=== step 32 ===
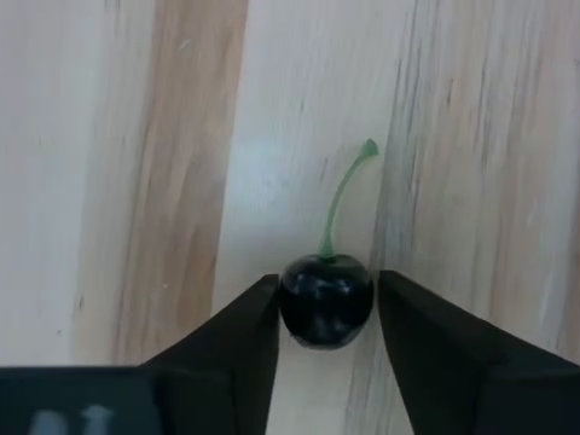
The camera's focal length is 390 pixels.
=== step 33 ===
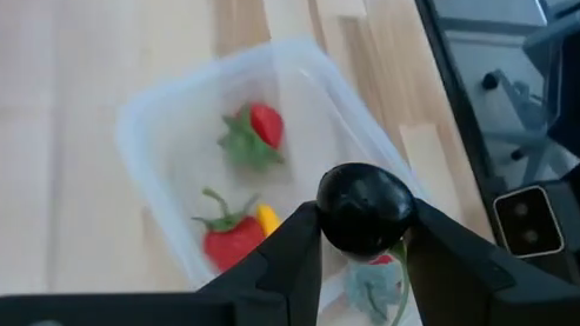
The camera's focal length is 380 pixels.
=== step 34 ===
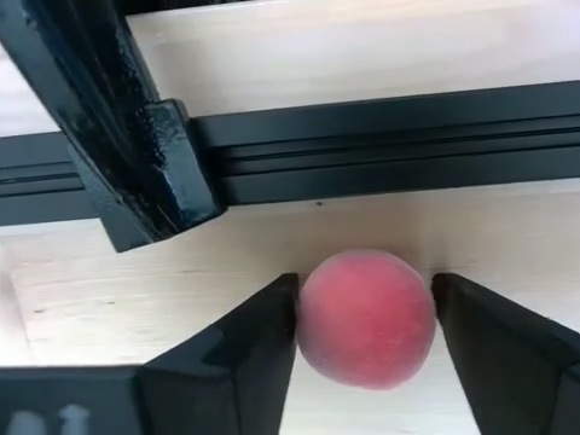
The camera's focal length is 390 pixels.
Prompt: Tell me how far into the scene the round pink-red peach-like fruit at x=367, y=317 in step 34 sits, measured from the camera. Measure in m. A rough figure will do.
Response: 0.08 m

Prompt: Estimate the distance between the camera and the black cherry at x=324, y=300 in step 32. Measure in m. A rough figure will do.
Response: 0.10 m

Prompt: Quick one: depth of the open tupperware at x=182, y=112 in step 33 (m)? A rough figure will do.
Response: 0.25 m

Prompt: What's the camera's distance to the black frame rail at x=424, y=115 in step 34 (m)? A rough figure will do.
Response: 0.09 m

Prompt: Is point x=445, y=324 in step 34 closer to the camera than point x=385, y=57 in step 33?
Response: yes

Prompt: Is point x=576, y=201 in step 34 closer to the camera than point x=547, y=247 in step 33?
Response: yes

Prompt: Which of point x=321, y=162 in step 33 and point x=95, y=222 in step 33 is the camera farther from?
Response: point x=321, y=162 in step 33

